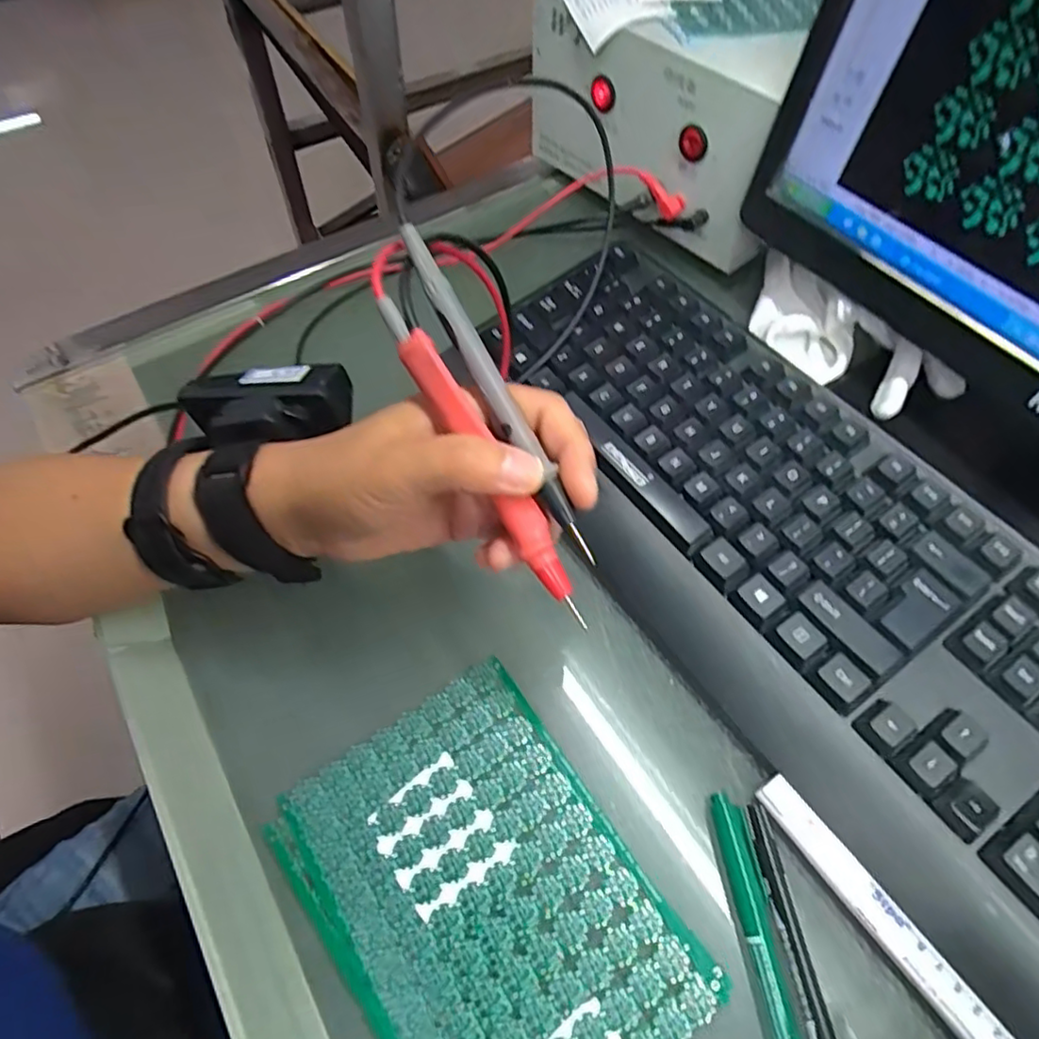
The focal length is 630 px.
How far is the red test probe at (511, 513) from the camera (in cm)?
23.0
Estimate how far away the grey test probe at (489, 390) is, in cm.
23.4
